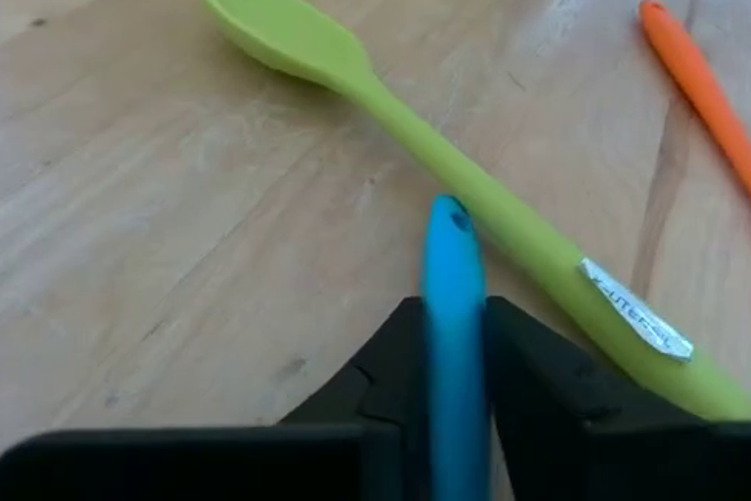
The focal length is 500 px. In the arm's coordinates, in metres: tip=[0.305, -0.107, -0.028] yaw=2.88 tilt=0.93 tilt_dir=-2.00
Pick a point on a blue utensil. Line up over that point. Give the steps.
Blue utensil: pixel (452, 309)
Where the gripper would land: (448, 315)
Gap right in the image ≈ -0.003 m
Gap up in the image ≈ -0.004 m
Image right, in the arm's axes = (cos(yaw), sin(yaw)) = (cos(2.88), sin(2.88)) = (-0.966, 0.259)
Image up, in the arm's axes = (-sin(yaw), cos(yaw)) = (-0.259, -0.966)
Move = gap right × image right + gap up × image up = -0.003 × (-0.966, 0.259) + (-0.004) × (-0.259, -0.966) = (0.004, 0.003) m
New position = tip + move = (0.305, -0.107) + (0.004, 0.003) = (0.309, -0.104) m
Distance to move = √(0.004² + 0.003²) = 0.005 m
Lined up to begin with (within 0.02 m)? 0.005 < 0.02, so yes
